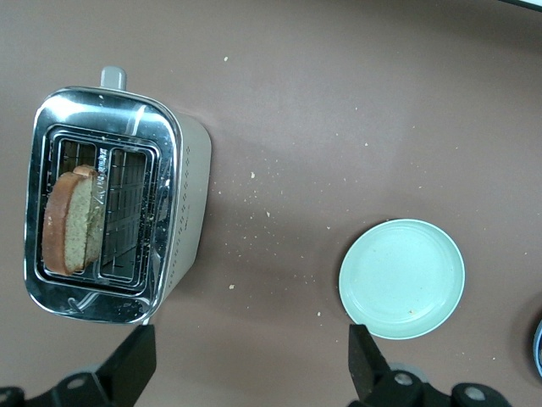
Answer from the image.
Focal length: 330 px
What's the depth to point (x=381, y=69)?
491 mm

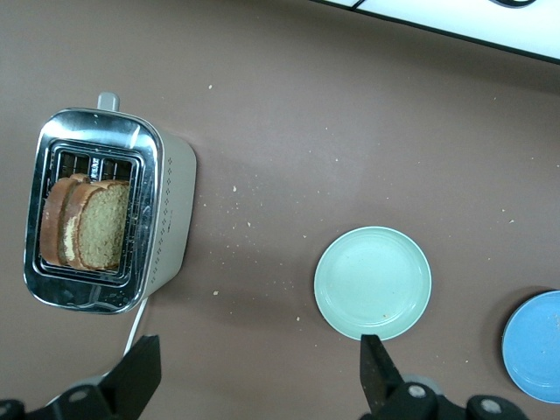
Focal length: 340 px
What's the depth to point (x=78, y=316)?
599 mm

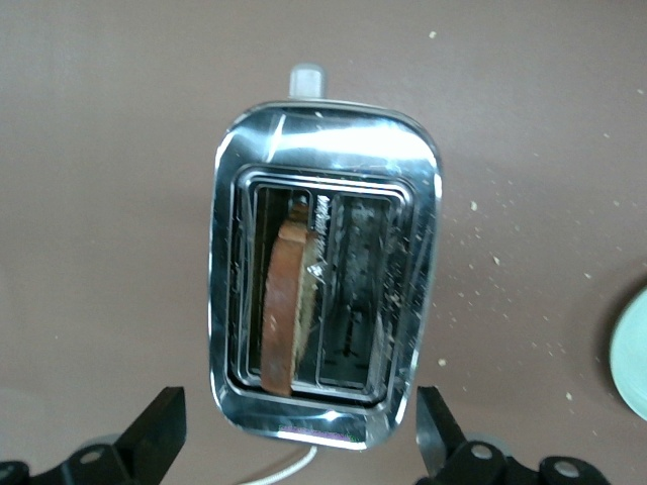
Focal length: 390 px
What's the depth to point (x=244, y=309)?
273 mm

